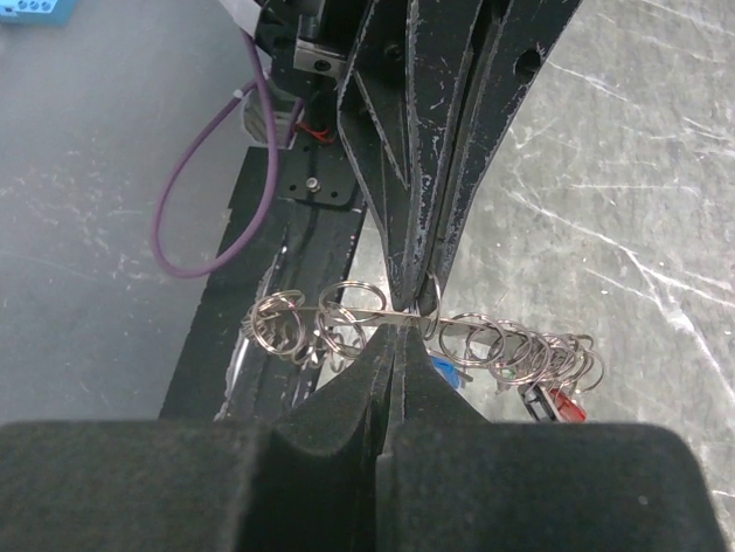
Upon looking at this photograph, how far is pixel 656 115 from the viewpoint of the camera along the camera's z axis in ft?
1.350

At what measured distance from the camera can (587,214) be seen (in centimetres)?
39.9

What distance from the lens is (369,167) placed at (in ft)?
0.585

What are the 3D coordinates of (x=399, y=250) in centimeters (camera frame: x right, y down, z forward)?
(1.0, -0.8, 16.0)

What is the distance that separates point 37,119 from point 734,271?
0.682m

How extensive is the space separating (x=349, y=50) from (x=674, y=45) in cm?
39.7

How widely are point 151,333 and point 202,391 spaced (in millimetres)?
74

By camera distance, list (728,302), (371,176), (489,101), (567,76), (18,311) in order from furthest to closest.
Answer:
(18,311), (567,76), (728,302), (371,176), (489,101)

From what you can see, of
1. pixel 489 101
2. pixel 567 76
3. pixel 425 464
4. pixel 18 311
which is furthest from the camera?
pixel 18 311

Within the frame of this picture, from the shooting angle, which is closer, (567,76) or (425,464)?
(425,464)

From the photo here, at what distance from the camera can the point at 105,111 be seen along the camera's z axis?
21.72 inches

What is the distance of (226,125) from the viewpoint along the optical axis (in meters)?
0.508

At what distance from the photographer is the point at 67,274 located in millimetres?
495

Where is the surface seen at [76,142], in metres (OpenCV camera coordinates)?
(-0.297, -0.137, 0.547)

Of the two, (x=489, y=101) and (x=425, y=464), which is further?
(x=489, y=101)

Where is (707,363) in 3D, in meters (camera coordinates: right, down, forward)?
(0.246, 0.063, 0.343)

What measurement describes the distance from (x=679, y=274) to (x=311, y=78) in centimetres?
31.2

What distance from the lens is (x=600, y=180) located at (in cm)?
40.5

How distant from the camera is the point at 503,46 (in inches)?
5.18

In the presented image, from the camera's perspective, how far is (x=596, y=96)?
0.430 meters

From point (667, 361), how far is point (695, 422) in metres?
0.045

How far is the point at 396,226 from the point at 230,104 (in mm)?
403

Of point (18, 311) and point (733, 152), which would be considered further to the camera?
point (18, 311)
